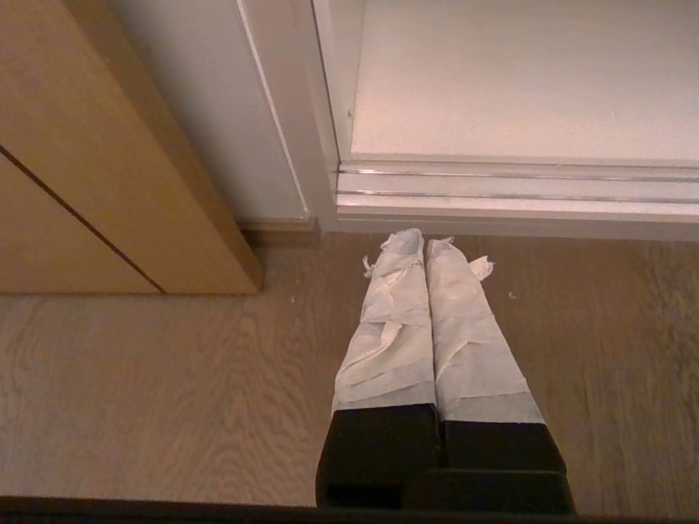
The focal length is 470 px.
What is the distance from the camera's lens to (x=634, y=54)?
842 mm

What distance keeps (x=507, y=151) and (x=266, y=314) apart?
1.558 ft

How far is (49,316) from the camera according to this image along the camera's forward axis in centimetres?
79.9

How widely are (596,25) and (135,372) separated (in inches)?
40.43

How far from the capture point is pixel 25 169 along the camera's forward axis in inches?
19.31

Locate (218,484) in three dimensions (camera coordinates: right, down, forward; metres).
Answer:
(-0.181, 0.309, 0.658)

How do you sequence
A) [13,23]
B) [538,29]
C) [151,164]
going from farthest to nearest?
[538,29] → [151,164] → [13,23]

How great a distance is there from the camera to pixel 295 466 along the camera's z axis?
2.156ft

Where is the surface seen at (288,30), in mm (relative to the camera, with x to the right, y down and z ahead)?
(-59, -226, 466)

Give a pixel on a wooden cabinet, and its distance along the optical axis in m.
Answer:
(54, 145), 0.451 m

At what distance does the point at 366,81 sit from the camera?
0.866m

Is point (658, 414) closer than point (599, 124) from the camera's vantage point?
Yes

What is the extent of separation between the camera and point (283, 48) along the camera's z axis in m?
0.484

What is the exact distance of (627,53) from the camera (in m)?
0.845

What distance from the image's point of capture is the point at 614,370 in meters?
0.674

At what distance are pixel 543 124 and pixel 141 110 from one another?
64.2 cm

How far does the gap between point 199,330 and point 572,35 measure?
859 millimetres

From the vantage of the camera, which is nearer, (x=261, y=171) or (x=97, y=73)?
(x=97, y=73)
